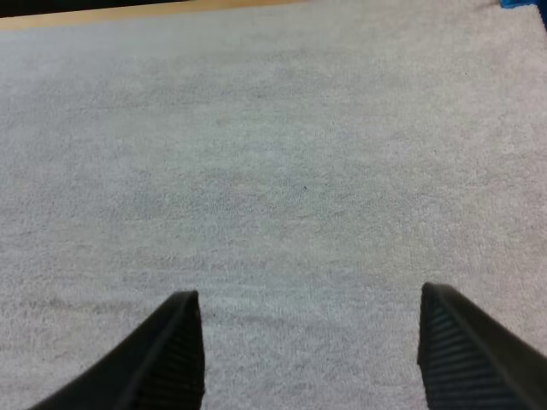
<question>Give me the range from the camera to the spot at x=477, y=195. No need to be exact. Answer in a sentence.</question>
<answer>That's 16 inches.</answer>
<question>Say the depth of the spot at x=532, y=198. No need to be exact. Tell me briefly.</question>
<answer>16 inches, roughly.</answer>
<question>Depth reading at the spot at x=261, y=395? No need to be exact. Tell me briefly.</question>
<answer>13 inches or so.</answer>
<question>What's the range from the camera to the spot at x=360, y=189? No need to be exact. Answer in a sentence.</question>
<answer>It's roughly 17 inches from the lens.</answer>
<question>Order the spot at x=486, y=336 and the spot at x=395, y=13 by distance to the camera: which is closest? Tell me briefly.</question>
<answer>Should be the spot at x=486, y=336.</answer>
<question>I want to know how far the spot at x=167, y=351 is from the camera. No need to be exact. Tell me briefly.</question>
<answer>Around 4 inches.</answer>
